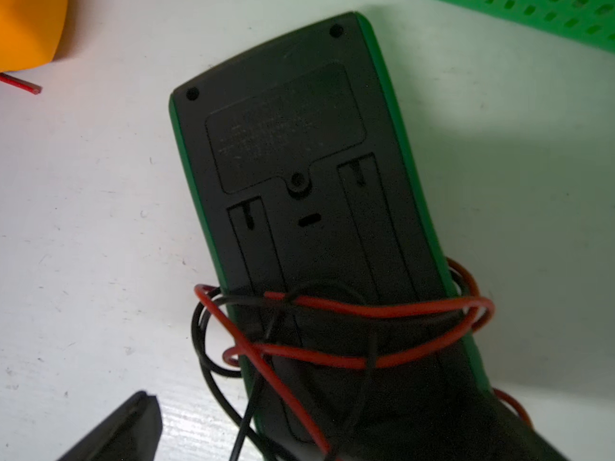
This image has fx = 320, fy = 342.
Question: Let me check the distance from the face-down green multimeter at (310, 200) to the point at (120, 428).
a) 24 mm
b) 83 mm
c) 13 mm
d) 44 mm
Answer: b

Question: Which has the larger depth value, the face-down green multimeter at (310, 200) or the point at (120, 428)?
a) the point at (120, 428)
b) the face-down green multimeter at (310, 200)
Answer: b

Question: Which of these is closer to the viewer: the basket at (591, 6) or the point at (490, 49)?
a) the point at (490, 49)
b) the basket at (591, 6)
Answer: b

Question: The basket at (591, 6) to the point at (423, 123), how far?
a) 35 mm
b) 65 mm
c) 11 mm
d) 19 mm
Answer: b

Question: What's the front-to-back distance from the point at (294, 149) to the point at (12, 203), relative to the camera?
a) 12 mm
b) 25 mm
c) 51 mm
Answer: c

Question: Guess how far the point at (382, 213) is from the lens.
a) 111 mm
b) 71 mm
c) 46 mm
Answer: a

Question: Measure the point at (12, 203) to the point at (349, 395), straight line.
a) 366 mm
b) 196 mm
c) 105 mm
Answer: b

